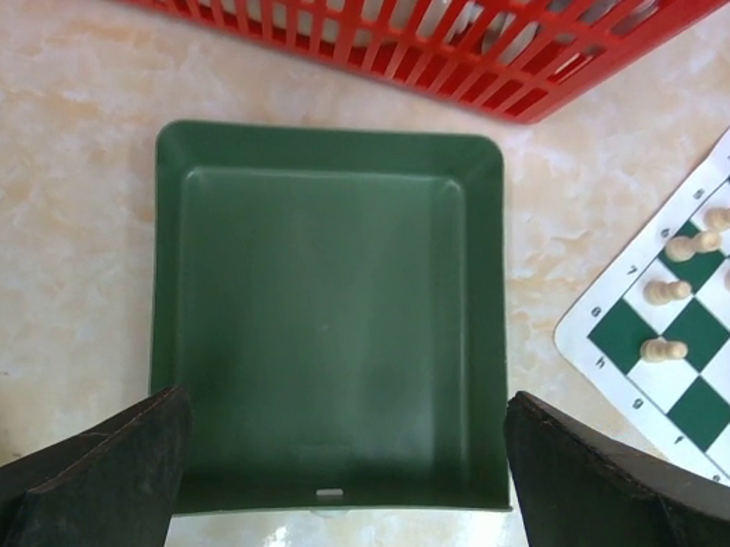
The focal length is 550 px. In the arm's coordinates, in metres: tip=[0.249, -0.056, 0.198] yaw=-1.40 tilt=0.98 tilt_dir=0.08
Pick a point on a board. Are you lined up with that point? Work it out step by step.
Board: at (698, 405)
Spot straight below the gripper: (307, 399)
Gap right in the picture ~ 0.257 m
Gap up in the picture ~ -0.006 m
Picture right, in the arm's axes = (cos(yaw), sin(yaw)) = (cos(-1.40), sin(-1.40)) = (0.170, -0.985)
Picture up, in the arm's axes = (-sin(yaw), cos(yaw)) = (0.985, 0.170)
Move = gap right * picture right + gap up * picture up = 0.257 * (0.170, -0.985) + (-0.006) * (0.985, 0.170) = (0.038, -0.254) m
Goal = tip + move = (0.249, -0.056) + (0.038, -0.254) = (0.287, -0.310) m
Distance to move = sqrt(0.038**2 + (-0.254)**2) = 0.257 m
Lined up (within 0.02 m)? 0.257 >= 0.02, so no
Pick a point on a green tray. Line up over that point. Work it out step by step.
Green tray: at (328, 289)
Spot straight below the gripper: (307, 399)
Gap right in the picture ~ 0.013 m
Gap up in the picture ~ 0.067 m
Picture right, in the arm's axes = (cos(yaw), sin(yaw)) = (cos(-1.40), sin(-1.40)) = (0.170, -0.985)
Picture up, in the arm's axes = (-sin(yaw), cos(yaw)) = (0.985, 0.170)
Move = gap right * picture right + gap up * picture up = 0.013 * (0.170, -0.985) + 0.067 * (0.985, 0.170) = (0.068, -0.001) m
Goal = tip + move = (0.249, -0.056) + (0.068, -0.001) = (0.317, -0.057) m
Distance to move = sqrt(0.068**2 + (-0.001)**2) = 0.068 m
Lined up before the move (within 0.02 m)? 0.068 >= 0.02, so no
